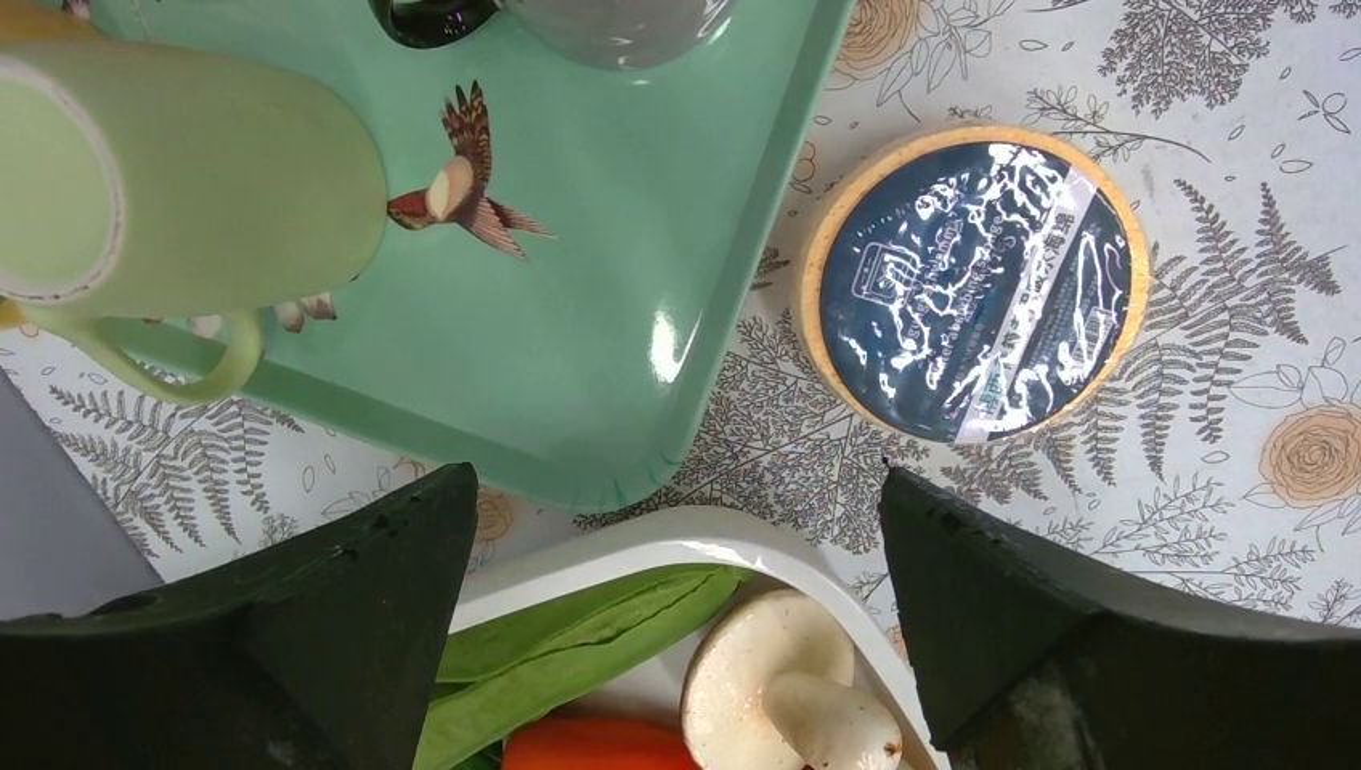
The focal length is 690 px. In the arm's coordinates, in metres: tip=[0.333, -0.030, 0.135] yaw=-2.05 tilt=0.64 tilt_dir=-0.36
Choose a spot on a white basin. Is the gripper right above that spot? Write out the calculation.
White basin: at (706, 536)
Spot straight below the gripper: (704, 377)
Gap right in the picture: about 0.005 m
Gap up in the picture: about -0.035 m
Picture right, in the arm's axes = (cos(yaw), sin(yaw)) = (cos(-2.05), sin(-2.05)) = (-0.461, -0.887)
Picture up, in the arm's axes = (-sin(yaw), cos(yaw)) = (0.887, -0.461)
Move = gap right * picture right + gap up * picture up = 0.005 * (-0.461, -0.887) + (-0.035) * (0.887, -0.461) = (-0.033, 0.012) m
Goal = tip + move = (0.333, -0.030) + (-0.033, 0.012) = (0.300, -0.018) m
Length of the move = sqrt((-0.033)^2 + 0.012^2) = 0.035 m
Lined up (within 0.02 m)? 0.035 >= 0.02, so no
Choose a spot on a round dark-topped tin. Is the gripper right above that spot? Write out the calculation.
Round dark-topped tin: at (976, 291)
Spot straight below the gripper: (704, 377)
Gap right in the picture: about 0.086 m
Gap up in the picture: about 0.034 m
Picture right, in the arm's axes = (cos(yaw), sin(yaw)) = (cos(-2.05), sin(-2.05)) = (-0.461, -0.887)
Picture up, in the arm's axes = (-sin(yaw), cos(yaw)) = (0.887, -0.461)
Move = gap right * picture right + gap up * picture up = 0.086 * (-0.461, -0.887) + 0.034 * (0.887, -0.461) = (-0.009, -0.092) m
Goal = tip + move = (0.333, -0.030) + (-0.009, -0.092) = (0.324, -0.122) m
Length of the move = sqrt((-0.009)^2 + (-0.092)^2) = 0.092 m
Lined up (within 0.02 m)? 0.092 >= 0.02, so no
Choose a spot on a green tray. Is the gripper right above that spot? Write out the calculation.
Green tray: at (610, 320)
Spot straight below the gripper: (704, 377)
Gap right in the picture: about -0.037 m
Gap up in the picture: about 0.019 m
Picture right, in the arm's axes = (cos(yaw), sin(yaw)) = (cos(-2.05), sin(-2.05)) = (-0.461, -0.887)
Picture up, in the arm's axes = (-sin(yaw), cos(yaw)) = (0.887, -0.461)
Move = gap right * picture right + gap up * picture up = -0.037 * (-0.461, -0.887) + 0.019 * (0.887, -0.461) = (0.034, 0.024) m
Goal = tip + move = (0.333, -0.030) + (0.034, 0.024) = (0.367, -0.006) m
Length of the move = sqrt(0.034^2 + 0.024^2) = 0.042 m
Lined up (within 0.02 m)? 0.042 >= 0.02, so no
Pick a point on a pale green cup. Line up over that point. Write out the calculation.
Pale green cup: at (193, 177)
Spot straight below the gripper: (704, 377)
Gap right in the picture: about -0.129 m
Gap up in the picture: about 0.066 m
Picture right, in the arm's axes = (cos(yaw), sin(yaw)) = (cos(-2.05), sin(-2.05)) = (-0.461, -0.887)
Picture up, in the arm's axes = (-sin(yaw), cos(yaw)) = (0.887, -0.461)
Move = gap right * picture right + gap up * picture up = -0.129 * (-0.461, -0.887) + 0.066 * (0.887, -0.461) = (0.118, 0.084) m
Goal = tip + move = (0.333, -0.030) + (0.118, 0.084) = (0.451, 0.054) m
Length of the move = sqrt(0.118^2 + 0.084^2) = 0.145 m
Lined up to begin with (within 0.02 m)? 0.145 >= 0.02, so no
